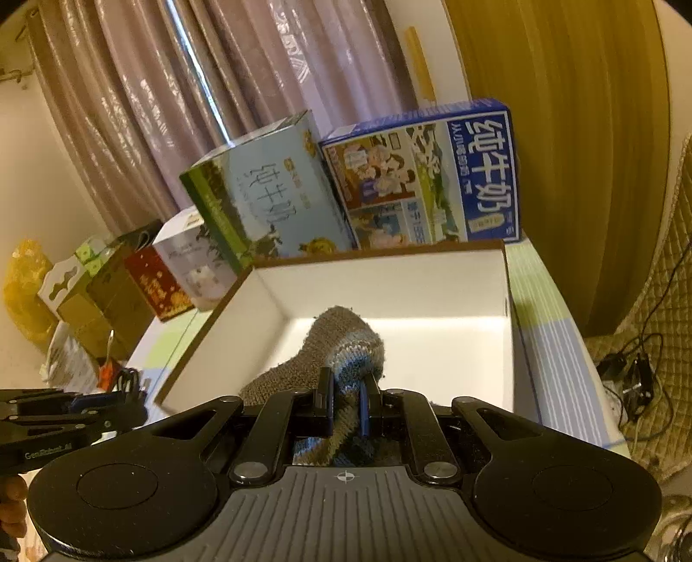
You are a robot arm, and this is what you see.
* **distance camera to pixel x=385, y=136:** 40.5 centimetres.
* **distance camera to pixel x=186, y=57:** 94.1 centimetres.
* **distance camera to pixel x=141, y=225:** 153.4 centimetres.
* **distance camera to pixel x=129, y=246:** 118.6 centimetres.
* **distance camera to pixel x=192, y=63:** 96.7 centimetres.
* **distance camera to pixel x=178, y=167:** 128.4 centimetres.
